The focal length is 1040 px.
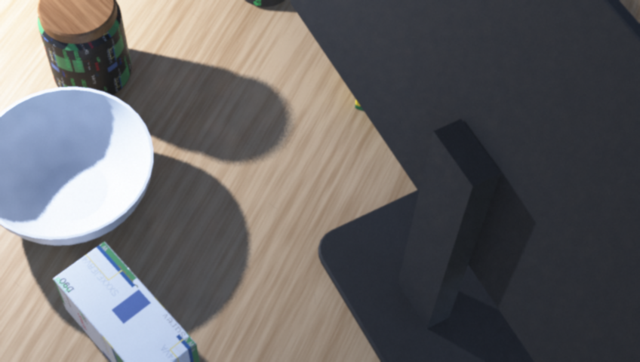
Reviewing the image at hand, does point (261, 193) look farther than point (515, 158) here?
Yes

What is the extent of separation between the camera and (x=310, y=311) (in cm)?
101.7

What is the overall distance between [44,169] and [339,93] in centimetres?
32.6

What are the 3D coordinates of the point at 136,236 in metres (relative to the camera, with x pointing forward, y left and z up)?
(1.052, 0.185, -0.056)

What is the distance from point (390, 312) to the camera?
3.307ft

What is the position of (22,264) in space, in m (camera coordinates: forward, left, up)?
(1.031, 0.295, -0.083)

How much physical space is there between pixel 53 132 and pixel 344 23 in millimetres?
345

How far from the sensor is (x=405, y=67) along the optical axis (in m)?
0.860

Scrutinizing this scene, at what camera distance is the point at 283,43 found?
118.4 centimetres

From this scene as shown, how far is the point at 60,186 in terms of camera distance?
1.073 m

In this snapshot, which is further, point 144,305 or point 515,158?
point 144,305

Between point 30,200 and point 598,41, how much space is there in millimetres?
658

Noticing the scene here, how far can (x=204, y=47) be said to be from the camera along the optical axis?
117.7cm

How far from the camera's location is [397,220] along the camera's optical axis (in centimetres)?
106.0

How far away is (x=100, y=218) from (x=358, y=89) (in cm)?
29.5

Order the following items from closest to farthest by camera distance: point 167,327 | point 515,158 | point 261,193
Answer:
1. point 515,158
2. point 167,327
3. point 261,193

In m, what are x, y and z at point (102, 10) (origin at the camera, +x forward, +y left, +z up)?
(1.053, 0.220, 0.173)

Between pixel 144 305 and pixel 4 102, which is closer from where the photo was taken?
pixel 144 305

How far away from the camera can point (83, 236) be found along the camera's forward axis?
0.981 metres

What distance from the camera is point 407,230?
1055mm

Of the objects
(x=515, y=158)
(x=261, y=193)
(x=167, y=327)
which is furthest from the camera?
(x=261, y=193)

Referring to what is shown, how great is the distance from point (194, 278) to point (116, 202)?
0.382ft

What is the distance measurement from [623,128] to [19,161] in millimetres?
671
